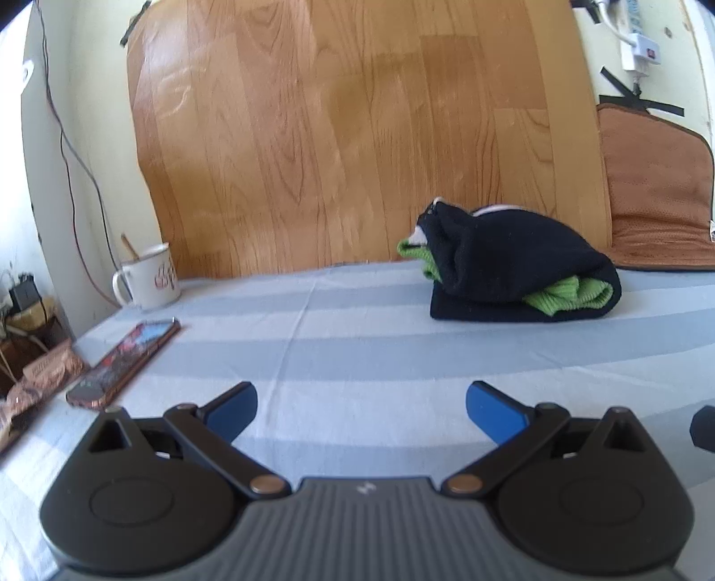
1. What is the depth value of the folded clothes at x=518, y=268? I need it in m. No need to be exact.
Approx. 0.26 meters
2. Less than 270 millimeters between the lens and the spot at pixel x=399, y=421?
Yes
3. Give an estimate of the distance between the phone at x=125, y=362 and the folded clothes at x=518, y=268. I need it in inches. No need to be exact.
Approx. 16 inches
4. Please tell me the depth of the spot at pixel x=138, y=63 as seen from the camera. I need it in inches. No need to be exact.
Approx. 14 inches
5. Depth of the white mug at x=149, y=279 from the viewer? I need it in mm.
Approx. 423 millimeters
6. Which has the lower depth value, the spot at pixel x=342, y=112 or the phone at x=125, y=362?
The phone at x=125, y=362
